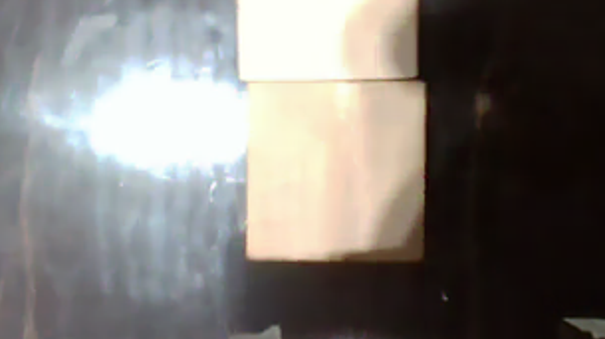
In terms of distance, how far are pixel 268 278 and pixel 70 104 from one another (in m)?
0.09

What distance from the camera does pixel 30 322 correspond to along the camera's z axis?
0.30m

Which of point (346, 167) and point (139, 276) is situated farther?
point (139, 276)

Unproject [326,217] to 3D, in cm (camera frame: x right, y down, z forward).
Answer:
(0.7, 1.3, 25.0)

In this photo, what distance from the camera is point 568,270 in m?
0.30

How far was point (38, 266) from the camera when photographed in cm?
29.8

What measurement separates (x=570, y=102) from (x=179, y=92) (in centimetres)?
12.8

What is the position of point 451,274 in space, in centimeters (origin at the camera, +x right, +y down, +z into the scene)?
(4.9, 3.4, 29.8)

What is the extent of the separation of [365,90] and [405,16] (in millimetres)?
23

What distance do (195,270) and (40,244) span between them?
0.05 meters

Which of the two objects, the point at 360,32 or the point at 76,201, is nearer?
the point at 360,32

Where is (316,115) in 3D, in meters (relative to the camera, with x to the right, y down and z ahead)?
(0.004, -0.015, 0.249)

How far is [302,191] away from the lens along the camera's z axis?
9.83 inches

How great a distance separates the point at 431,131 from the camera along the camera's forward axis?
29.7 centimetres

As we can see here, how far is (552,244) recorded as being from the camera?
0.30m

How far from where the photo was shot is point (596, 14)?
29.7 centimetres

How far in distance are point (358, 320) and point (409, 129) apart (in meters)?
0.08

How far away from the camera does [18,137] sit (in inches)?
11.69

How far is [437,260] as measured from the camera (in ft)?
0.98

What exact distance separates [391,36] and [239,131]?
7.2cm

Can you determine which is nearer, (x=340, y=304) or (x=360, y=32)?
(x=360, y=32)
